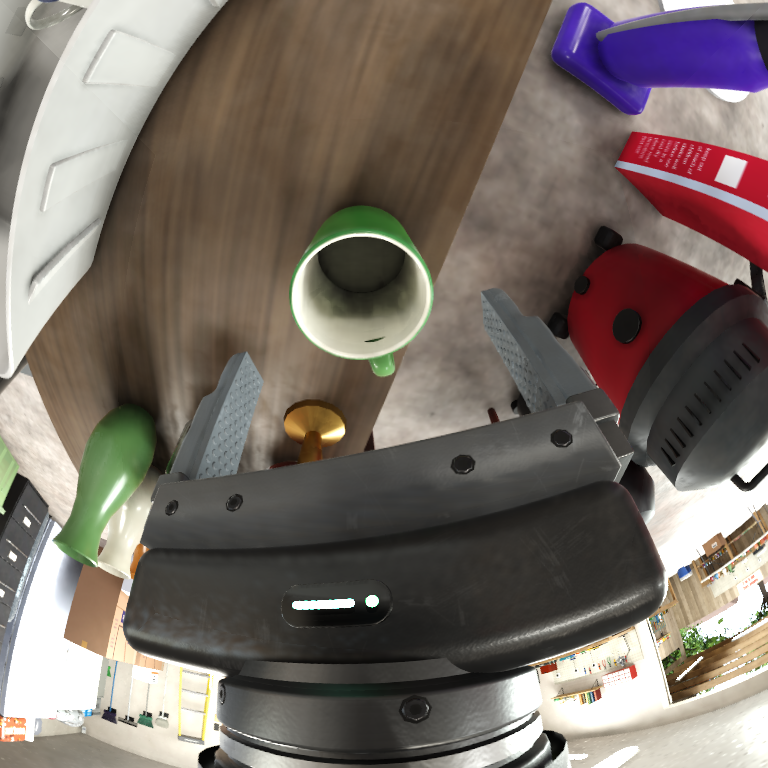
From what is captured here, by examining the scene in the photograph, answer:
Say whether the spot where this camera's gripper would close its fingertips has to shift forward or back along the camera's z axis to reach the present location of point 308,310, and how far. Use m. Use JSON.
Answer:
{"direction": "forward", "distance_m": 0.048}

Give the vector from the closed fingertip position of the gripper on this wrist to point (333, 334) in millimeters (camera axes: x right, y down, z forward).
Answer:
(-23, -10, 58)

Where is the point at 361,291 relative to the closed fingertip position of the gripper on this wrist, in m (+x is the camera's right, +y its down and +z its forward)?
(-0.009, -0.054, 0.117)

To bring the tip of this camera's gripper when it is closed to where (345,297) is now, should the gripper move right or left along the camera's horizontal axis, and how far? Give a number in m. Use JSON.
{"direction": "left", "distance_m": 0.021}

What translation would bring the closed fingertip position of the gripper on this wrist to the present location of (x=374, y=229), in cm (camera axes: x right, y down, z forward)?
(0.5, -5.6, 0.4)

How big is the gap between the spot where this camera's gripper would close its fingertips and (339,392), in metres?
0.198

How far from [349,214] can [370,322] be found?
7.5 centimetres

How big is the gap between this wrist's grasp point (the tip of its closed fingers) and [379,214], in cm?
10.3

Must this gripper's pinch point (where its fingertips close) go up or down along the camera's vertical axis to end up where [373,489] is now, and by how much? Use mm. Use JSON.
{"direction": "down", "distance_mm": 42}

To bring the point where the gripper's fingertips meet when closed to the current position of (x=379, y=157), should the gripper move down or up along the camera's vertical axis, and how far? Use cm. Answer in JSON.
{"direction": "up", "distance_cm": 14.3}

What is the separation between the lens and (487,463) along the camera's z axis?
0.061 metres

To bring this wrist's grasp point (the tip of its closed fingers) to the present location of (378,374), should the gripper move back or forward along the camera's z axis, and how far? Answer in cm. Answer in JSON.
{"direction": "forward", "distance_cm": 7.6}

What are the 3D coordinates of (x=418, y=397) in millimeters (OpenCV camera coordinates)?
(105, 41, 1029)

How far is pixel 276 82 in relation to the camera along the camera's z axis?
16.3 cm

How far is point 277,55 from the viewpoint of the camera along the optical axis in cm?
14.8

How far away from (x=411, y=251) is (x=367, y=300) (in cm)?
9.9

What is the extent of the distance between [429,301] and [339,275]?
10.6 cm

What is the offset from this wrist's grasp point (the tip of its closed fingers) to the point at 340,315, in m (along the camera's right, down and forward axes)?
(-0.021, -0.027, 0.080)

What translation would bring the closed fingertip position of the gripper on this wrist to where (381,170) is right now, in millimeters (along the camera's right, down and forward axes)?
(8, -135, 61)

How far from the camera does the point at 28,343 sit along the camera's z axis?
15.1 centimetres
